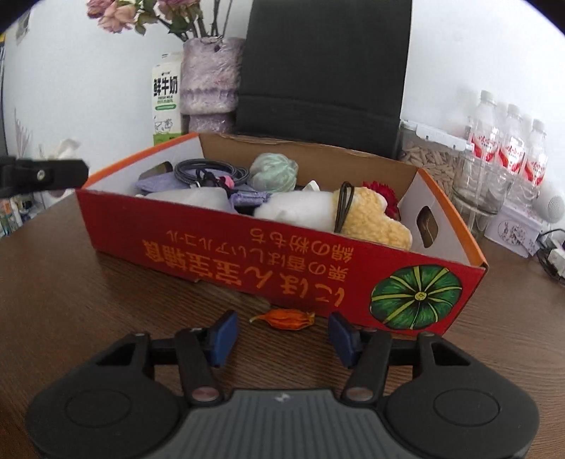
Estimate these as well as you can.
From the viewpoint of this photo, the surface at [247, 131] is 394 mm away.
Looking at the surface at [167, 349] and the surface at [342, 279], the one further back is the surface at [342, 279].
The distance from the camera to the surface at [254, 232] is 149 mm.
Along the camera's viewing axis, the surface at [495, 311] is 192 mm out.
